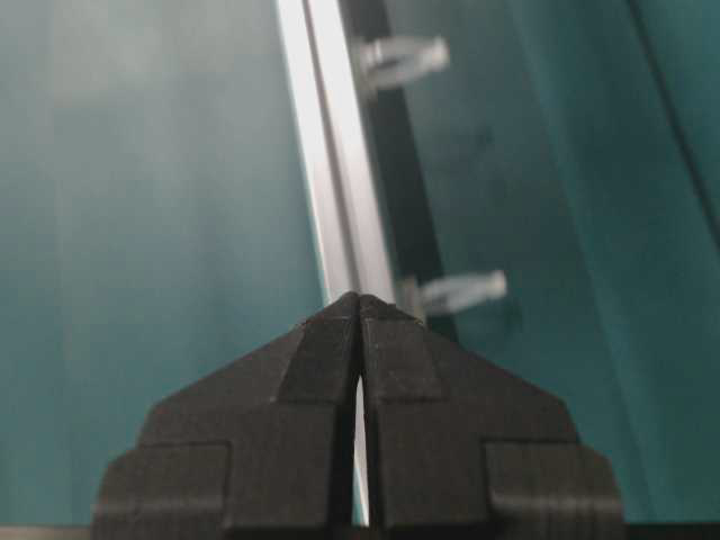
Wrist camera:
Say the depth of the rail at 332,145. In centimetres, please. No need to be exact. 36
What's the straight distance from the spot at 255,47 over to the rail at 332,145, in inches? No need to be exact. 4
